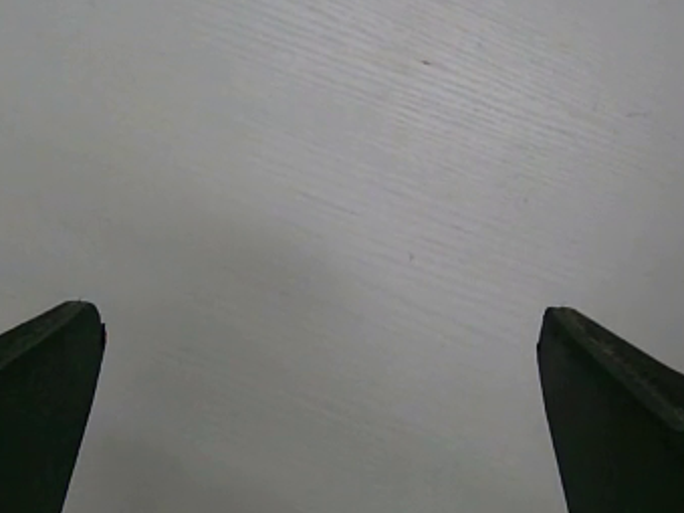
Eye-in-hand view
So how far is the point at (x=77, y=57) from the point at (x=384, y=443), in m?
0.212 meters
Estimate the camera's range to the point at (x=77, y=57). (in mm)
333 millimeters
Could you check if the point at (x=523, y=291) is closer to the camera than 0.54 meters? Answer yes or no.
yes
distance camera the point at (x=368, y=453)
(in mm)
349 millimeters
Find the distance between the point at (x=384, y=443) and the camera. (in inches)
13.8 inches
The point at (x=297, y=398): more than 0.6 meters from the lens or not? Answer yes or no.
no
